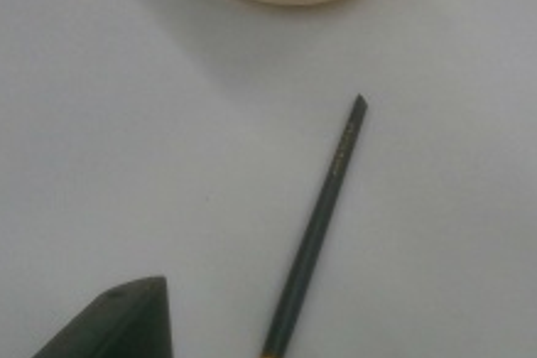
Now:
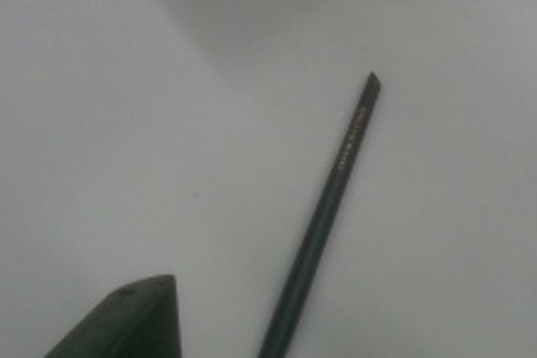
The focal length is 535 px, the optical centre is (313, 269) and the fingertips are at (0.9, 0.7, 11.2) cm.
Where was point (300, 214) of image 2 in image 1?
[299, 217]
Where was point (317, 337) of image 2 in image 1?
[319, 324]
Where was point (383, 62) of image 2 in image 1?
[371, 86]
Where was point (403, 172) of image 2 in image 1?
[390, 180]
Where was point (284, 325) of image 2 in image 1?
[288, 311]
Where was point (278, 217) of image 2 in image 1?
[279, 219]
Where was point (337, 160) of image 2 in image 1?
[330, 170]
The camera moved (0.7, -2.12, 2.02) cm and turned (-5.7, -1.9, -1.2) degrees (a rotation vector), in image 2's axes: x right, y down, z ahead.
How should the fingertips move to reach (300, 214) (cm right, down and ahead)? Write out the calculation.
Same point in image 1: (299, 217)
Lens distortion: small
Corrected for the turn = (299, 217) rotated by (5.7, 1.9, 1.2) degrees = (318, 162)
Parallax in y = 162 - 214 = -52 px
Pixels from centre = 162 - 269 = -107 px
Depth = (focal length · move down - pixels from centre · move ahead) / parallax = (535 · (-2.12) - (-107) · 2.02) / (-52) = (-1134.2 - (-216.14)) / (-52) = -918.06 / (-52) = 17.7 cm
Right of the camera = (x - centre x) · depth / focal length = (300 - 313) · 17.7 / 535 = -0.4 cm
Down from the camera = (y - centre y) · depth / focal length = (214 - 269) · 17.7 / 535 = -1.8 cm
Offset = (right, down, depth) - fingertips = (-0.4, -1.8, 17.7) - (0.9, 0.7, 11.2) = (-1.3, -2.5, 6.5) cm
Is that point where the fingertips would close? no
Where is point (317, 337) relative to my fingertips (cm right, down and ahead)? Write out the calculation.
Same point in image 1: (319, 324)
Lens distortion: small
Corrected for the turn = (319, 324) rotated by (5.7, 1.9, 1.2) degrees = (336, 271)
Parallax in y = 271 - 337 = -66 px
Pixels from centre = 271 - 269 = 2 px
Depth = (focal length · move down - pixels from centre · move ahead) / parallax = (535 · (-2.12) - 2 · 2.02) / (-66) = (-1134.2 - 4.04) / (-66) = -1138.24 / (-66) = 17.2 cm
Right of the camera = (x - centre x) · depth / focal length = (317 - 313) · 17.2 / 535 = 0.1 cm
Down from the camera = (y - centre y) · depth / focal length = (337 - 269) · 17.2 / 535 = 2.2 cm
Offset = (right, down, depth) - fingertips = (0.1, 2.2, 17.2) - (0.9, 0.7, 11.2) = (-0.8, 1.5, 6.0) cm
Is that point where the fingertips would close? no
